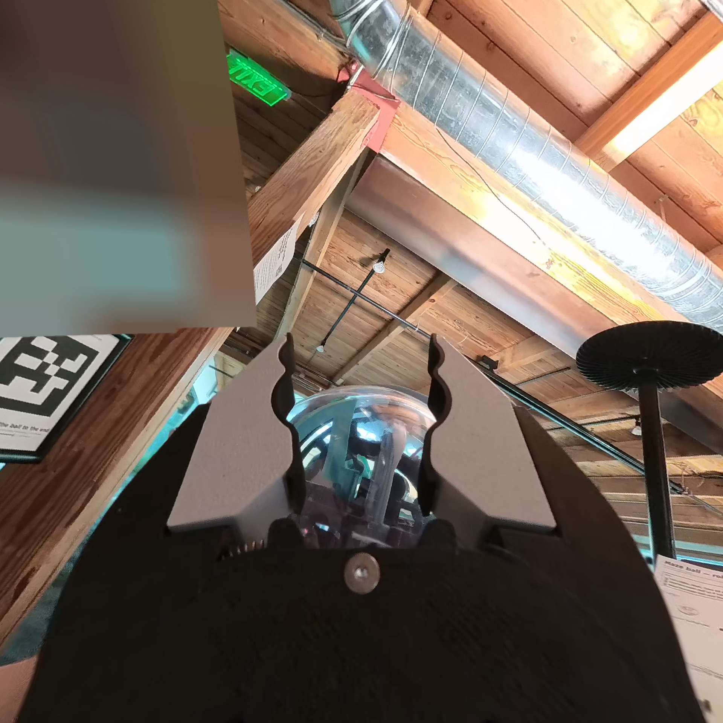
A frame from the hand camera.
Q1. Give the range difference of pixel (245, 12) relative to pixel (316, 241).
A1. Something like -4.7 ft.

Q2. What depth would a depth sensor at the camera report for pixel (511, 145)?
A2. That's 4.4 ft.

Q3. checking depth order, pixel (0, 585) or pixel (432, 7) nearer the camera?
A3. pixel (0, 585)

